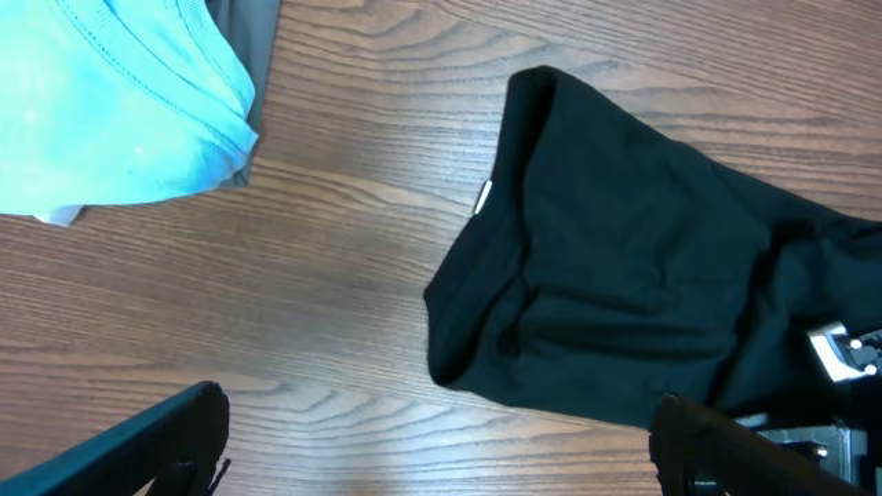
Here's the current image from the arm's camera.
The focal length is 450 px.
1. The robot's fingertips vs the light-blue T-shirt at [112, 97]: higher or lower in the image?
In the image, the robot's fingertips appear lower than the light-blue T-shirt at [112, 97].
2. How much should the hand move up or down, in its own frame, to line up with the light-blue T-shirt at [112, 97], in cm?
Shift 4.4 centimetres up.
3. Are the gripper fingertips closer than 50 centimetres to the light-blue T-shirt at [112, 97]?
Yep
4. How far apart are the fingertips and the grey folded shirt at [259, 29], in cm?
Estimated at 27.7 centimetres.
